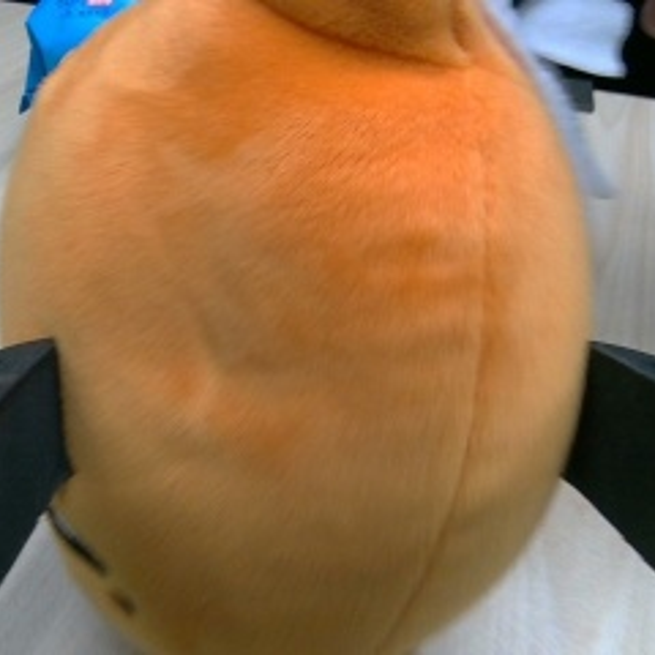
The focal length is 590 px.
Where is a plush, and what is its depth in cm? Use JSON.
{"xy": [296, 266], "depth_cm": 7.1}
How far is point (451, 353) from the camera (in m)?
0.072
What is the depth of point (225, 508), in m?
0.077
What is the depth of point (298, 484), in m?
0.075
